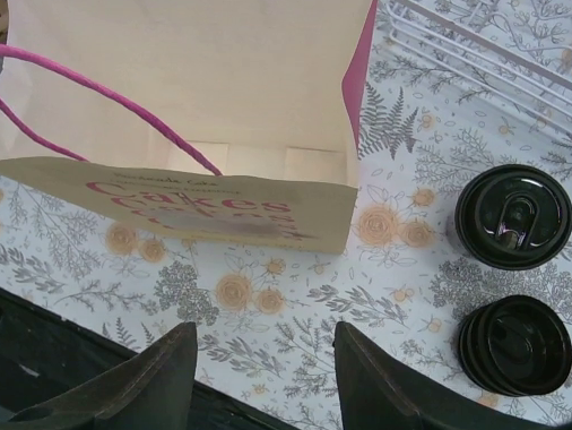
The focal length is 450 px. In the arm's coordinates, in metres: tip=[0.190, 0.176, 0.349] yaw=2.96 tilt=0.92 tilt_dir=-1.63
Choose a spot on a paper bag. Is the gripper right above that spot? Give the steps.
Paper bag: at (257, 80)
Where the gripper would land: (316, 306)
Error right in the picture ≈ -0.037 m
Error up in the picture ≈ 0.174 m
Picture right, in the arm's axes = (cos(yaw), sin(yaw)) = (cos(2.96), sin(2.96)) = (-0.984, 0.181)
Picture up, in the arm's axes = (-sin(yaw), cos(yaw)) = (-0.181, -0.984)
Move = error right * picture right + error up * picture up = -0.037 * (-0.984, 0.181) + 0.174 * (-0.181, -0.984) = (0.005, -0.178) m
Goal = tip + move = (0.190, 0.176) + (0.005, -0.178) = (0.195, -0.002) m
Distance to move = sqrt(0.005^2 + (-0.178)^2) = 0.178 m
Lined up (within 0.02 m)? 0.178 >= 0.02, so no
